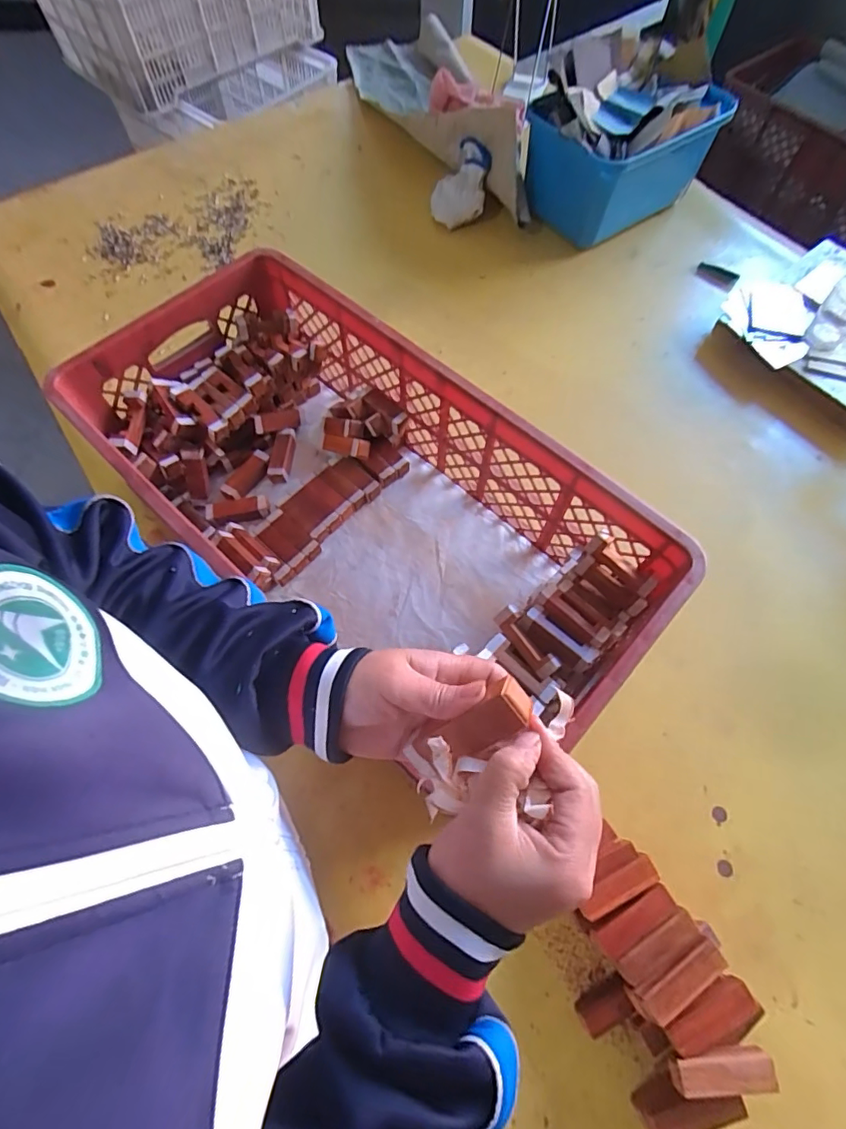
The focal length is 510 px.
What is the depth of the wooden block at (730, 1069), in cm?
40.7
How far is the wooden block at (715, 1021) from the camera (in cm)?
42.0
